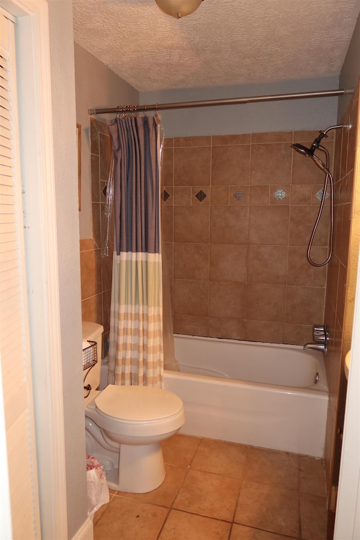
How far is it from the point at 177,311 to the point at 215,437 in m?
1.11

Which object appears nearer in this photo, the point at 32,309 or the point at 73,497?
the point at 32,309

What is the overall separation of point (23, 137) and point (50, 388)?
2.79 ft

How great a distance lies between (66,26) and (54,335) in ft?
3.57

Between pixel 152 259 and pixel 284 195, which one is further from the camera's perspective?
pixel 284 195

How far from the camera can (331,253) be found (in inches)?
109

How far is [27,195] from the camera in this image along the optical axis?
127 centimetres

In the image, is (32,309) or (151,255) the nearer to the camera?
(32,309)

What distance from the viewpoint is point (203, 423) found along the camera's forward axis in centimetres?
250

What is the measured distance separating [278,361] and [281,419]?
681 millimetres

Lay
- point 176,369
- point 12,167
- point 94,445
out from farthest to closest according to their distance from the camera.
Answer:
point 176,369 > point 94,445 > point 12,167

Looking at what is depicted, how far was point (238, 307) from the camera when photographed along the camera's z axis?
3.12 metres

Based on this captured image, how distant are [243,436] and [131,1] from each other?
245cm

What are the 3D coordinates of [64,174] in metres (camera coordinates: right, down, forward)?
(-0.42, -0.34, 1.40)

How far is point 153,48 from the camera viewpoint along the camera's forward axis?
2293 mm

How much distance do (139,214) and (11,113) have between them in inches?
45.3

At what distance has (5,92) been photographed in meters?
1.15

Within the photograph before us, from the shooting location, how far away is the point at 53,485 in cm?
142

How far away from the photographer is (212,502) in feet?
6.45

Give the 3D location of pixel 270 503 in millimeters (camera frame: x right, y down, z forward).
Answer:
(461, 1183, 1963)

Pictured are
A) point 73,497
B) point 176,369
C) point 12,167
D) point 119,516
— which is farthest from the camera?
point 176,369

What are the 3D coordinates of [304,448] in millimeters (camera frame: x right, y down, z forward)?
(751, 1076, 2332)

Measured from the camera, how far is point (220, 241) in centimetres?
309
